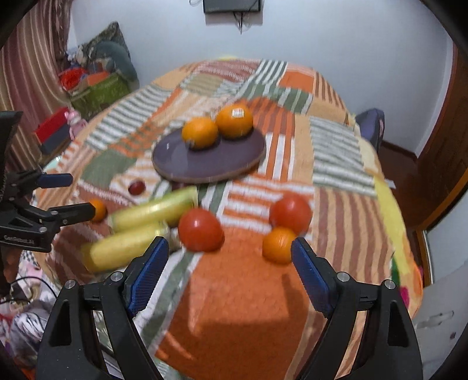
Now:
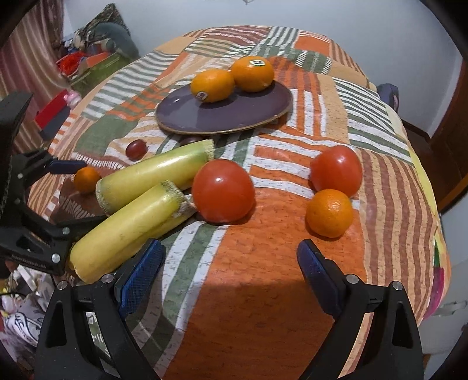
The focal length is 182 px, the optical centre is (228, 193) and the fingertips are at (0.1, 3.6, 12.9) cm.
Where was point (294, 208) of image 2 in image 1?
[253, 241]
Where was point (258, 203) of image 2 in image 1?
[226, 237]
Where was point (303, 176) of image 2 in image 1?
[264, 217]
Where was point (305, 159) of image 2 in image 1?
[267, 203]
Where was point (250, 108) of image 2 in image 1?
[229, 156]
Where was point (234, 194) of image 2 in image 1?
[208, 233]
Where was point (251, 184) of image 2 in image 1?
[221, 226]
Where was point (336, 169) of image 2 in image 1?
[286, 213]
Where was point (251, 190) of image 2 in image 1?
[220, 231]
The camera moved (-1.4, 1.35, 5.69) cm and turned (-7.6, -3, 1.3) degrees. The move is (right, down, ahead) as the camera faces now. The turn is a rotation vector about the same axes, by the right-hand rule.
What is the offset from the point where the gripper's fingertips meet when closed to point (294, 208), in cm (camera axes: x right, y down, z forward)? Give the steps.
Match in image 1: (253, 241)
Lens distortion: small
Corrected for the turn = (253, 241) rotated by (7.6, 3, -1.3) degrees = (263, 216)
Disparity in x = 263 − 294 = -31 px
Pixels from centre = 263 − 228 = 35 px
Depth = (focal length × move right − pixels from centre × move ahead) / disparity = (182 × (-1.4) − 35 × 5.69) / (-31) = (-254.8 − 199.15) / (-31) = -453.95 / (-31) = 14.6 cm
Right of the camera ≈ 5.5 cm
Down from the camera ≈ 1.2 cm
Offset = (right, down, depth) − fingertips = (5.5, 1.2, 14.6) − (0.1, 3.6, 12.9) = (5.4, -2.4, 1.7) cm
Would the fingertips close on that exact spot? no
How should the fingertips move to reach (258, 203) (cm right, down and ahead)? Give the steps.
Match in image 1: (226, 237)
Lens distortion: small
Corrected for the turn = (226, 237) rotated by (7.6, 3, -1.3) degrees = (236, 212)
Disparity in x = 236 − 258 = -22 px
Pixels from centre = 236 − 228 = 8 px
Depth = (focal length × move right − pixels from centre × move ahead) / disparity = (182 × (-1.4) − 8 × 5.69) / (-22) = (-254.8 − 45.52) / (-22) = -300.32 / (-22) = 13.7 cm
Right of the camera = (x − centre x) × depth / focal length = (258 − 228) × 13.7 / 182 = 2.3 cm
Down from the camera = (y − centre y) × depth / focal length = (203 − 193) × 13.7 / 182 = 0.8 cm
Offset = (right, down, depth) − fingertips = (2.3, 0.8, 13.7) − (0.1, 3.6, 12.9) = (2.2, -2.8, 0.8) cm
Would the fingertips close on that exact spot? no
